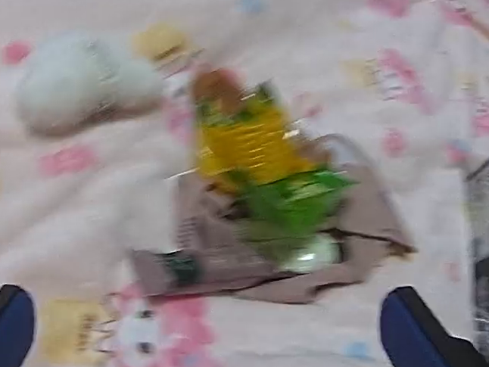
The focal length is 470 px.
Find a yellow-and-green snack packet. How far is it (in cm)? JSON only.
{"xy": [253, 146], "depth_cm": 29.1}
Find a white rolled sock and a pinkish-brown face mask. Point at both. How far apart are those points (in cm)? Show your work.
White rolled sock: pixel (79, 82), depth ~ 25.8 cm
Pinkish-brown face mask: pixel (290, 289), depth ~ 26.8 cm
Difference in the image plane ~ 17.3 cm
Depth difference = 26.8 - 25.8 = 1.0 cm
Distance = sqrt(difference in the image plane**2 + depth difference**2) = sqrt(17.3**2 + 1.0**2) = 17.3 cm
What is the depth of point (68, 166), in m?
0.26
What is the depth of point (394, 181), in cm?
35.8
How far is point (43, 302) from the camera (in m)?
0.21
